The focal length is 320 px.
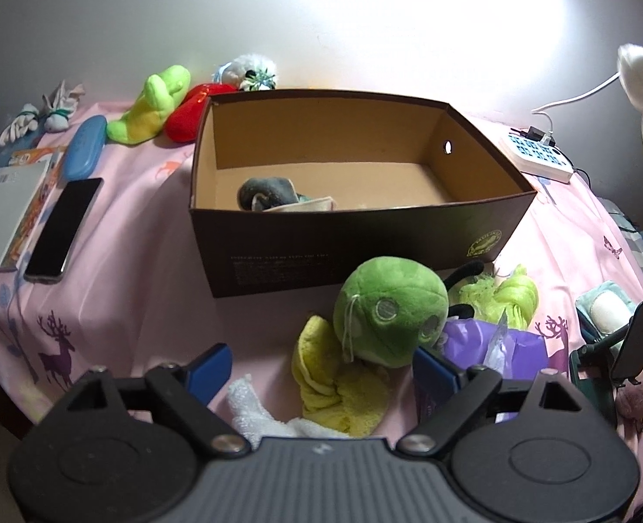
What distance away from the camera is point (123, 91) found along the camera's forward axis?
0.542 m

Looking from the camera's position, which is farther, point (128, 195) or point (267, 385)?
point (128, 195)

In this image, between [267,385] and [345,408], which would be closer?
[345,408]

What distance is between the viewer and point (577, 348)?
11.33 inches

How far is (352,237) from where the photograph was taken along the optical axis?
251 mm

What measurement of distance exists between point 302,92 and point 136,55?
0.438m

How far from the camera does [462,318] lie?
0.842 ft

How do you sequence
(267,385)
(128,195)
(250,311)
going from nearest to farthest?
(267,385)
(250,311)
(128,195)

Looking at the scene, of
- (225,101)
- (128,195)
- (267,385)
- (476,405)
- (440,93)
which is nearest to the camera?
(476,405)

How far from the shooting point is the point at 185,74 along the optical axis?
1.653 feet

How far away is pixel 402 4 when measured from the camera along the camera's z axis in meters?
0.464

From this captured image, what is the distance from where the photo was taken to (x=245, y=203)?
324mm

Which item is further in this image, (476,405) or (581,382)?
(581,382)

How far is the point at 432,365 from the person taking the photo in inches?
4.59

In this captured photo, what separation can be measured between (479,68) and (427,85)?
0.442ft

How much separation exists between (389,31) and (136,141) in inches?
20.32

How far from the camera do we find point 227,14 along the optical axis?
1.515 ft

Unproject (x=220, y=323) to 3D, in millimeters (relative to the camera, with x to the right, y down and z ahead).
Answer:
(-92, 56, 283)

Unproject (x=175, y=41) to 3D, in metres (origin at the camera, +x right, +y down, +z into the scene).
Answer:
(-0.290, -0.438, 0.483)

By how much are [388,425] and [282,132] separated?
35.8 cm

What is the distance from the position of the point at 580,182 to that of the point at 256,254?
0.717 m

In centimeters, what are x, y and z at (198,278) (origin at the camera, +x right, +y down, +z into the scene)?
(-12.4, 1.6, 31.1)

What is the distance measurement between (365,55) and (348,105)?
0.274 meters
